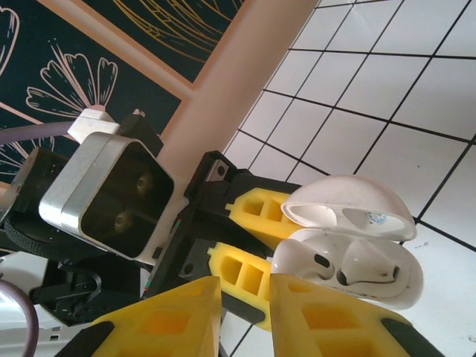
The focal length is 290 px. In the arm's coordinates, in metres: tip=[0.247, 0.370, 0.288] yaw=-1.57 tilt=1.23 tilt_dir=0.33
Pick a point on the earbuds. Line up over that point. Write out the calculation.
Earbuds: at (309, 260)
Where the gripper would land: below the image
Offset right in the image: about 0.014 m
Offset up in the image: about 0.012 m
Image right, in the arm's axes = (cos(yaw), sin(yaw)) = (cos(-1.57), sin(-1.57)) = (0.001, -1.000)
Image up, in the arm's axes = (-sin(yaw), cos(yaw)) = (1.000, 0.001)
Move = offset right * image right + offset up * image up = 0.014 * (0.001, -1.000) + 0.012 * (1.000, 0.001) = (0.012, -0.014) m
New position = tip + move = (0.247, 0.370) + (0.012, -0.014) = (0.259, 0.356) m
Length of the move = sqrt(0.012^2 + (-0.014)^2) = 0.018 m
Already lined up (within 0.02 m)? 0.018 < 0.02, so yes
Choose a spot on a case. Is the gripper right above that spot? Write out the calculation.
Case: at (398, 285)
Where the gripper would land: below the image
Offset right in the image: about 0.036 m
Offset up in the image: about 0.002 m
Image right, in the arm's axes = (cos(yaw), sin(yaw)) = (cos(-1.57), sin(-1.57)) = (0.001, -1.000)
Image up, in the arm's axes = (-sin(yaw), cos(yaw)) = (1.000, 0.001)
Move = offset right * image right + offset up * image up = 0.036 * (0.001, -1.000) + 0.002 * (1.000, 0.001) = (0.002, -0.036) m
New position = tip + move = (0.247, 0.370) + (0.002, -0.036) = (0.249, 0.334) m
Length of the move = sqrt(0.002^2 + (-0.036)^2) = 0.036 m
Lined up (within 0.02 m)? 0.036 >= 0.02, so no
